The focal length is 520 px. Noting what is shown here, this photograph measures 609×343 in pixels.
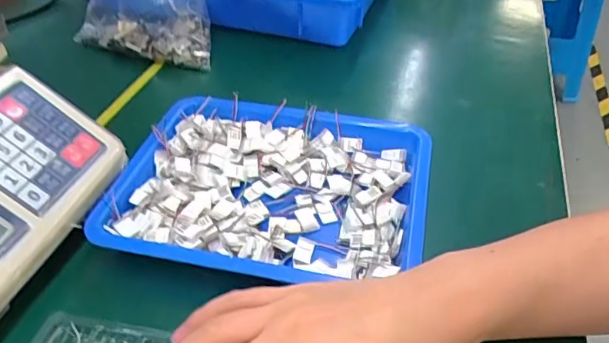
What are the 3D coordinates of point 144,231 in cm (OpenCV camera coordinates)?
(-10.5, 4.0, 34.3)

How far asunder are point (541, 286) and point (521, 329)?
2.5 centimetres

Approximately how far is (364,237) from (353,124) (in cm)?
11.3

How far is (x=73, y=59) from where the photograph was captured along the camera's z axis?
715 mm

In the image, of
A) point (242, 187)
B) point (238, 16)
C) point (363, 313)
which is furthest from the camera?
point (238, 16)

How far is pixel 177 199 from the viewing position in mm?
366

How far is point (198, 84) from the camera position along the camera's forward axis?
0.549 metres

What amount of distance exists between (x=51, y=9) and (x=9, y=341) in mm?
497

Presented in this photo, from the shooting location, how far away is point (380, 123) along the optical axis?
41.8cm

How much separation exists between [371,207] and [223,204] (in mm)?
105

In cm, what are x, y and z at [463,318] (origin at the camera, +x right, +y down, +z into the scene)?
(7.5, 6.9, 24.6)

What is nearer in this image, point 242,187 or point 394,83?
point 242,187

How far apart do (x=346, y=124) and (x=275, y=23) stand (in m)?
0.200

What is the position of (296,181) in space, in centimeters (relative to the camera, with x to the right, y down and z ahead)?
(-0.6, 0.7, 40.0)

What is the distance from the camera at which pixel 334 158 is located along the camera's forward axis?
0.412 metres

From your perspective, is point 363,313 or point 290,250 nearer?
point 363,313

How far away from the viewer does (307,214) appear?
373mm

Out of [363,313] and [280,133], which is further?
[280,133]

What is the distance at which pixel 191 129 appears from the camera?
42.1 cm

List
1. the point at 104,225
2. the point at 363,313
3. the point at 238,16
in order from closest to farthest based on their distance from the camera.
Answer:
the point at 363,313 → the point at 104,225 → the point at 238,16

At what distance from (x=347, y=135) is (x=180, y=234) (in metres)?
0.162

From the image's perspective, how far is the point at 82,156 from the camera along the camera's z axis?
36.5cm

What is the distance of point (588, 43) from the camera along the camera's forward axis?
1860mm
